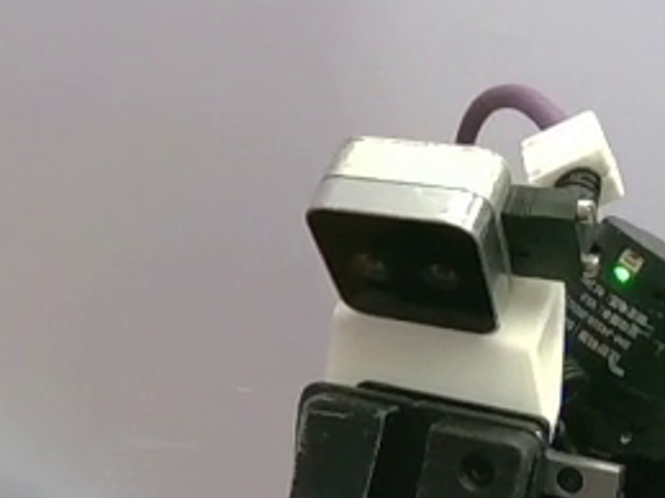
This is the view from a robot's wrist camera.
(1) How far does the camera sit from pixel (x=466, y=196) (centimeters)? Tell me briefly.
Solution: Maybe 21.6cm.
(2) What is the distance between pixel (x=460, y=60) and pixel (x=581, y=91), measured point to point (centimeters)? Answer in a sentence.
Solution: It comes to 8.1cm.
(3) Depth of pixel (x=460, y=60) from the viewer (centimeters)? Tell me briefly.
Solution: 68.6cm or so.
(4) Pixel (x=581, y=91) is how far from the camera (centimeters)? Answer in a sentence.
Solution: It's about 67.8cm away.
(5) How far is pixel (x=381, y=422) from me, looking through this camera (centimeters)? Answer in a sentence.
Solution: Pixel (x=381, y=422) sits about 22.6cm away.
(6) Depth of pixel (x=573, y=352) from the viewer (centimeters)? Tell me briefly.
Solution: Somewhere near 29.1cm.
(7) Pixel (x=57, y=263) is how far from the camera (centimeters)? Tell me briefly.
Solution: Somewhere near 75.0cm.
